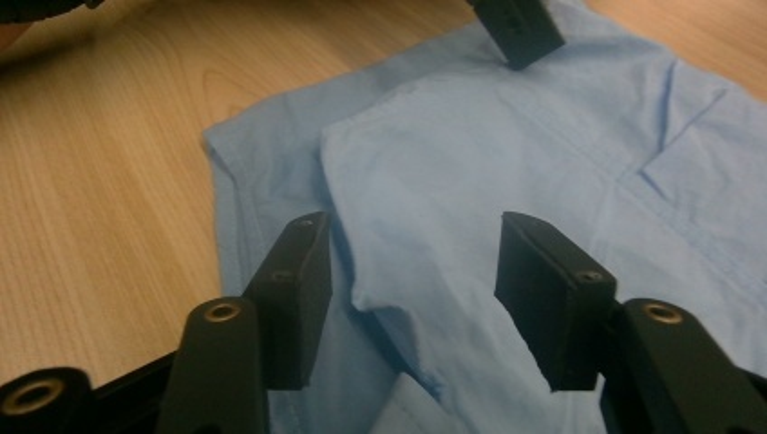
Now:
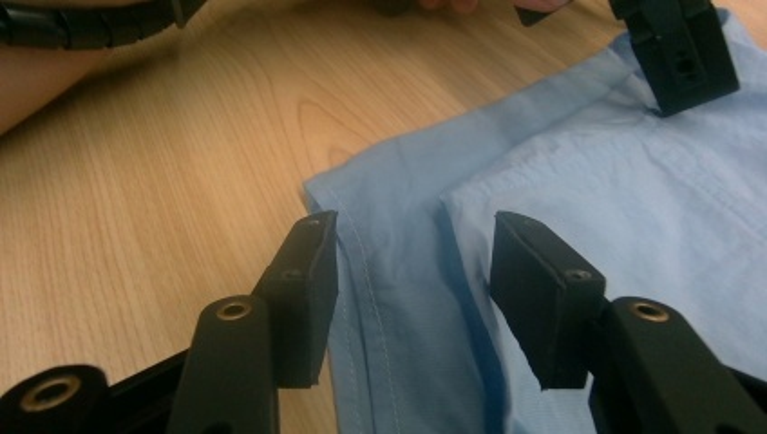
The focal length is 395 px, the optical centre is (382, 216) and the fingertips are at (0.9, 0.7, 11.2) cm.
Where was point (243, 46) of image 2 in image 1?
[156, 28]
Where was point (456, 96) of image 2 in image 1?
[344, 60]
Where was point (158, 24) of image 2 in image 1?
[66, 4]
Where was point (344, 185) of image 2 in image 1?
[238, 133]
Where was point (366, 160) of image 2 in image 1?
[256, 111]
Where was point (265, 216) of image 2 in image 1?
[169, 161]
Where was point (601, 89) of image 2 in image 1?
[468, 49]
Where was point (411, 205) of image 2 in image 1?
[293, 143]
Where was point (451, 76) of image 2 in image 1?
[341, 45]
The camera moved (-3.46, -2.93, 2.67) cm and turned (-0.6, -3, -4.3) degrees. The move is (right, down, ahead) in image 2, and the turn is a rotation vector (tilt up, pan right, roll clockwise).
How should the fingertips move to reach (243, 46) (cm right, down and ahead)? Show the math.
In image 1: (156, 28)
Lens distortion: small
Without the rotation = (156, 28) rotated by (0.6, 3, 4.3) degrees = (196, 13)
Disparity in x = 196 − 243 = -47 px
Pixels from centre = 196 − 382 = -186 px
Depth = (focal length × move right − pixels from centre × move ahead) ÷ disparity = (395 × (-3.46) − (-186) × 2.67) ÷ (-47) = (-1366.7 − (-496.62)) ÷ (-47) = -870.08 ÷ (-47) = 18.5 cm
Right of the camera = (x − centre x) × depth ÷ focal length = (243 − 382) × 18.5 ÷ 395 = -6.5 cm
Down from the camera = (y − centre y) × depth ÷ focal length = (46 − 216) × 18.5 ÷ 395 = -8.0 cm
From the fingertips = (right, down, depth) − fingertips = (-6.5, -8.0, 18.5) − (0.9, 0.7, 11.2) = (-7.4, -8.7, 7.3) cm
Between the fingers? no
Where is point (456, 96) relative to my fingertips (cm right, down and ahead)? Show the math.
In image 1: (344, 60)
Lens distortion: small
Without the rotation = (344, 60) rotated by (0.6, 3, 4.3) degrees = (377, 54)
Disparity in x = 377 − 456 = -79 px
Pixels from centre = 377 − 382 = -5 px
Depth = (focal length × move right − pixels from centre × move ahead) ÷ disparity = (395 × (-3.46) − (-5) × 2.67) ÷ (-79) = (-1366.7 − (-13.35)) ÷ (-79) = -1353.35 ÷ (-79) = 17.1 cm
Right of the camera = (x − centre x) × depth ÷ focal length = (456 − 382) × 17.1 ÷ 395 = 3.2 cm
Down from the camera = (y − centre y) × depth ÷ focal length = (96 − 216) × 17.1 ÷ 395 = -5.2 cm
From the fingertips = (right, down, depth) − fingertips = (3.2, -5.2, 17.1) − (0.9, 0.7, 11.2) = (2.3, -5.9, 5.9) cm
Between the fingers? no
